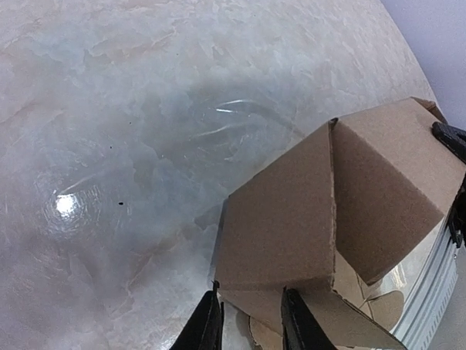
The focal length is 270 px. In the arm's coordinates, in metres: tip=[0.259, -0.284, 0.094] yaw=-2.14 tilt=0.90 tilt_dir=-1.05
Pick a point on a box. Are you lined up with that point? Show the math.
Box: at (278, 242)
Spot straight below the gripper: (183, 278)
Offset right in the image ≈ 0.017 m
Offset up in the image ≈ 0.023 m
Image right, in the arm's axes = (cos(yaw), sin(yaw)) = (cos(-2.14), sin(-2.14)) = (-0.539, -0.842)
Image up, in the arm's axes = (-sin(yaw), cos(yaw)) = (0.842, -0.539)
Move = offset right · image right + offset up · image up = 0.017 · (-0.539, -0.842) + 0.023 · (0.842, -0.539) = (0.010, -0.027) m
Target = tip + move = (0.259, -0.284) + (0.010, -0.027) = (0.269, -0.311) m
Distance to move = √(0.010² + (-0.027)²) = 0.029 m
Lined up (within 0.02 m)? 0.029 ≥ 0.02, so no
